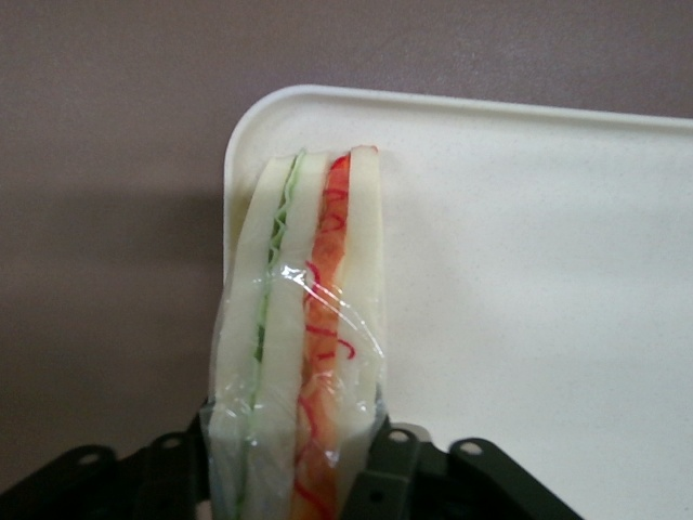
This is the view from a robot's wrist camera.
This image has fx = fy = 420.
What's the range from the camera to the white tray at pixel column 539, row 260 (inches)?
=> Estimated at 7.4in.
